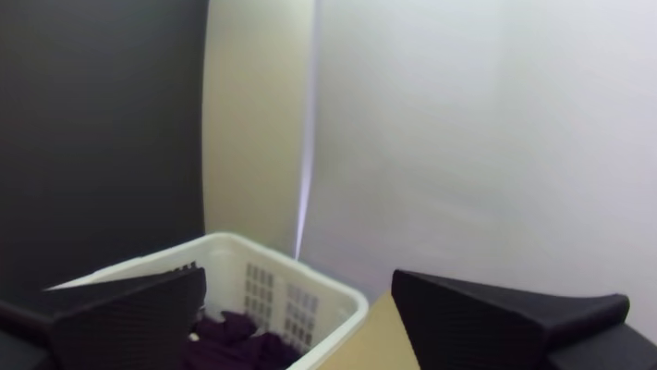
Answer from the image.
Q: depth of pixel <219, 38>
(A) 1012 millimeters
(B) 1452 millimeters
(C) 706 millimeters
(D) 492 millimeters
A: A
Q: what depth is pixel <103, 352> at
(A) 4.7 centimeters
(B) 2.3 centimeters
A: A
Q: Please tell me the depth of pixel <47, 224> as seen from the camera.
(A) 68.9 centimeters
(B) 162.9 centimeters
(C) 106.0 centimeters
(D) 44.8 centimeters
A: A
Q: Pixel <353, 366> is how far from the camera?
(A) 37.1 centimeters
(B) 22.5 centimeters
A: A
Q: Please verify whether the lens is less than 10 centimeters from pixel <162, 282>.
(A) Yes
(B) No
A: A
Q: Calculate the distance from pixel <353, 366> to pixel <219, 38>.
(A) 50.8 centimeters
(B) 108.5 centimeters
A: B
